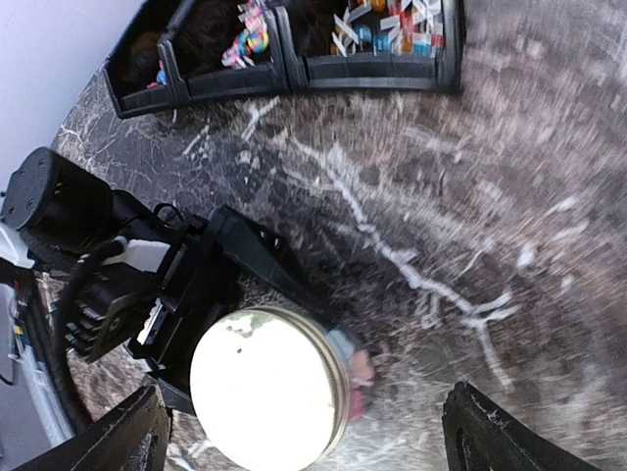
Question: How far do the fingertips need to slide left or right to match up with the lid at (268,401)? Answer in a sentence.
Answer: Laterally, the lid at (268,401) lies away from the gripper tips by 0.016 m left.

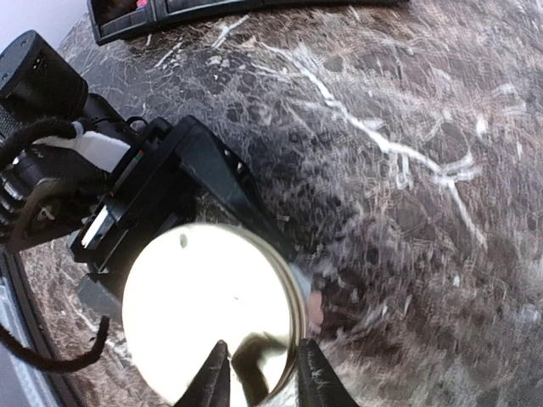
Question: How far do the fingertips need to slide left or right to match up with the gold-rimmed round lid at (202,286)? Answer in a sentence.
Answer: Laterally, the gold-rimmed round lid at (202,286) lies away from the gripper tips by 0.024 m left.

